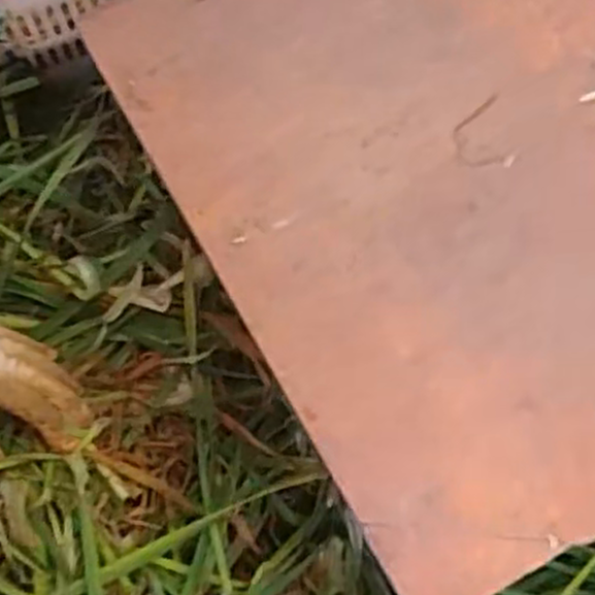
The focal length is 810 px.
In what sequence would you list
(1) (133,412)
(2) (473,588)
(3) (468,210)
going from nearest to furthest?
(2) (473,588) < (3) (468,210) < (1) (133,412)

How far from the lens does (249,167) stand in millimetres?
518

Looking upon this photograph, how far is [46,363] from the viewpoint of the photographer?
0.58 metres

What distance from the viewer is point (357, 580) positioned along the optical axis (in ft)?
2.07

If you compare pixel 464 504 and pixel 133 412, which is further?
pixel 133 412

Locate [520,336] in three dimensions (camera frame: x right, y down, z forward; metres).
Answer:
(0.132, 0.023, 0.487)

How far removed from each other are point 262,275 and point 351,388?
8.8 centimetres

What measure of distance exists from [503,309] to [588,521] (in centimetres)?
12.7

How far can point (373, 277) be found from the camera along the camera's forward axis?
1.628 ft

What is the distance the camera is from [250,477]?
0.60m

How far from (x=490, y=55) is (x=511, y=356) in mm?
209

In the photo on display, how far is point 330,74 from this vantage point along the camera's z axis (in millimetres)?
543

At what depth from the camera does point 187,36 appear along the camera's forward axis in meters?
0.55

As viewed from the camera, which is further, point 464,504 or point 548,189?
point 548,189

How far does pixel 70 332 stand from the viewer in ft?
1.98

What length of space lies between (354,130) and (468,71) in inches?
3.57

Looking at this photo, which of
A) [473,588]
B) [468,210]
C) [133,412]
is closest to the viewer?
[473,588]

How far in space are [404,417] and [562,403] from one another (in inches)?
3.62

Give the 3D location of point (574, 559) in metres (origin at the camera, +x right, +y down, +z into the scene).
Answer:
(0.226, 0.214, 0.675)

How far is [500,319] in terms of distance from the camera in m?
0.49

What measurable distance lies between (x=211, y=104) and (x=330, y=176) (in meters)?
0.09

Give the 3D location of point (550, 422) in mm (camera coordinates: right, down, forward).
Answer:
(145, 72, 473)
